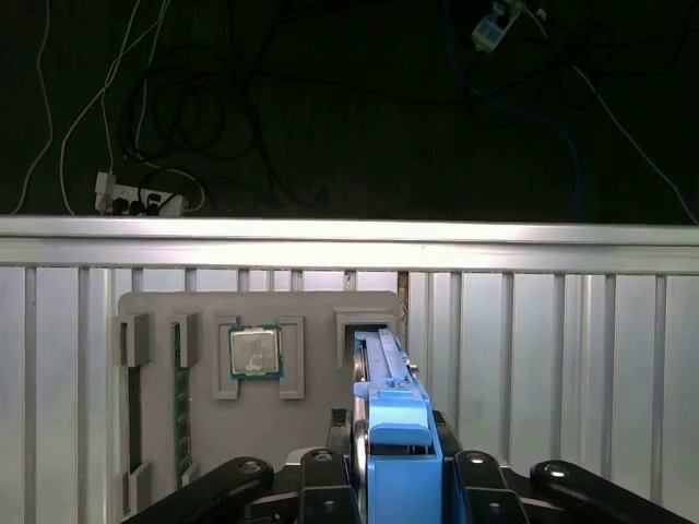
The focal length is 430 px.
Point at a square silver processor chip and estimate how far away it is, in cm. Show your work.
Location: (256, 352)
Opposite edges: (254, 327), (256, 377)
Size in pixels = sqrt((256 - 254)^2 + (377 - 327)^2) = 50 px
Physical size ≈ 3.6 cm
Depth = focal length * physical size / size in pixels = 430 * 3.6 / 50 = 31.0 cm
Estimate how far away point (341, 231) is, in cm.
32.5
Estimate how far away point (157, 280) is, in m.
0.321
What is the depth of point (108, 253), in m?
0.321
